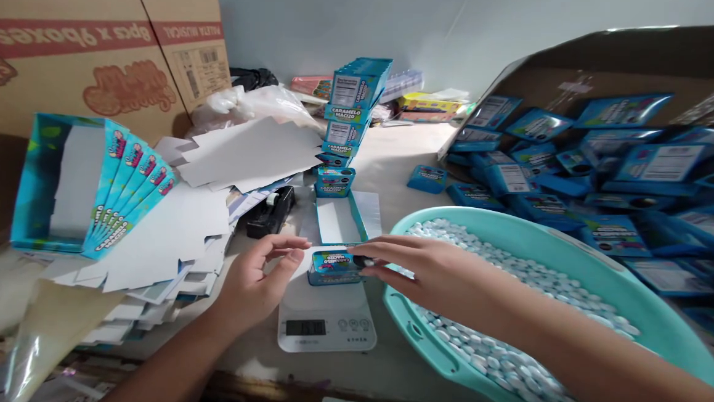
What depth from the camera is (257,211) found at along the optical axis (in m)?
0.346

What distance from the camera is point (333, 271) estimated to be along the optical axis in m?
0.227

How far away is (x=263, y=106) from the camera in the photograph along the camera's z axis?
47.6 cm

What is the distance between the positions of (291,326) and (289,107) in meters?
0.653

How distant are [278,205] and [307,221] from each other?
0.084 metres

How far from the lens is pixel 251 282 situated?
0.530 feet

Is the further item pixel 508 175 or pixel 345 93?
pixel 508 175

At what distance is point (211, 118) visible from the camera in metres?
0.457

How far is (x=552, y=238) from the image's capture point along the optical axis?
38.8 centimetres

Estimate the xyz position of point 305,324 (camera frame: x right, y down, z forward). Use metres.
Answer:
(-0.070, 0.226, 0.256)

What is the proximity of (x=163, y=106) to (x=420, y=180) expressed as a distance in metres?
0.648

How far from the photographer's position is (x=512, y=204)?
55.2 cm

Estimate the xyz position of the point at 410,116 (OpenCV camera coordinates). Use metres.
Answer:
(0.205, -0.460, 0.918)

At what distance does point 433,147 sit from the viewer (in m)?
0.819

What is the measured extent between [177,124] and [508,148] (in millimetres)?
902

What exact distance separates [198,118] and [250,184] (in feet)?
1.062

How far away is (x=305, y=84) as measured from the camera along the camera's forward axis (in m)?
0.788

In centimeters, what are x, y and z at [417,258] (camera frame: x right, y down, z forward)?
(4.4, 6.0, 17.0)

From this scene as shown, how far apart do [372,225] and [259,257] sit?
30.2 cm
